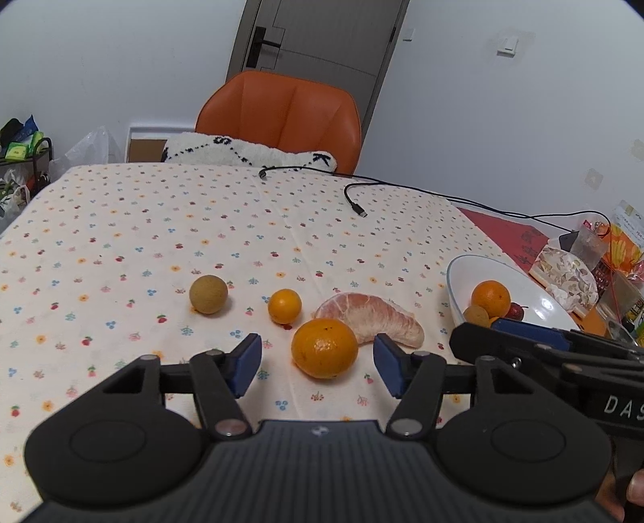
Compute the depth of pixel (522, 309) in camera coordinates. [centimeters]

27.0 cm

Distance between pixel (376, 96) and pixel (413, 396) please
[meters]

1.879 m

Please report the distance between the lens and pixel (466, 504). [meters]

0.035 m

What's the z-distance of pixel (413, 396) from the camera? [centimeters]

7.4 cm

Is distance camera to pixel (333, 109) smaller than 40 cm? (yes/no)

no

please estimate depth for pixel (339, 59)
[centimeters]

137.3 cm

